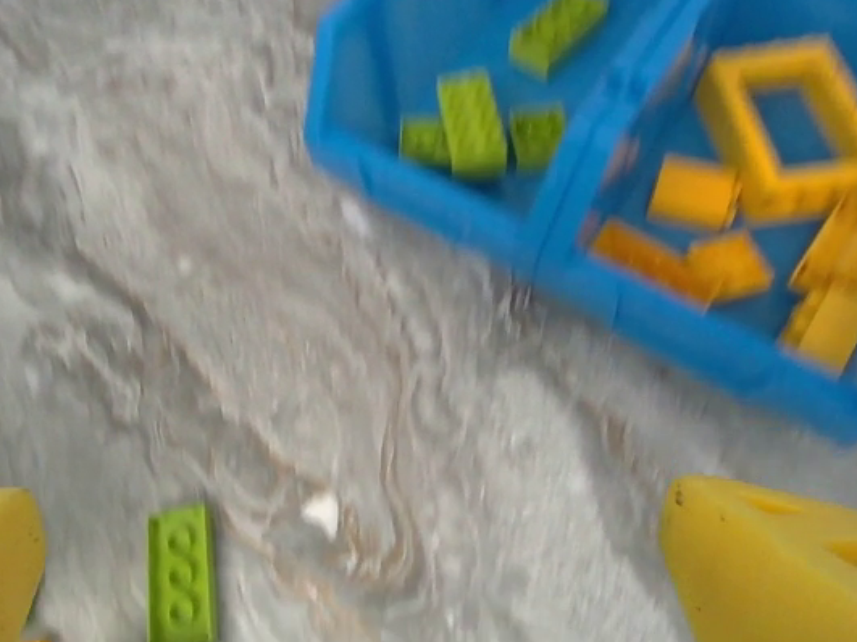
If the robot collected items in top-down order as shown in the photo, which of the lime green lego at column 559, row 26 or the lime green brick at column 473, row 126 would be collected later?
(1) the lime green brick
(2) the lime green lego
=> 1
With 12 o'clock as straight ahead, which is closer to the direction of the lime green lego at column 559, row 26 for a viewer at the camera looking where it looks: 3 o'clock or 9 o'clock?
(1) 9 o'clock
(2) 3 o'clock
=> 2
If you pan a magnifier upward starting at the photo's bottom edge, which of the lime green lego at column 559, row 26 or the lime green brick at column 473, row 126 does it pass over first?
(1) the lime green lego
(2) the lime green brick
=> 2
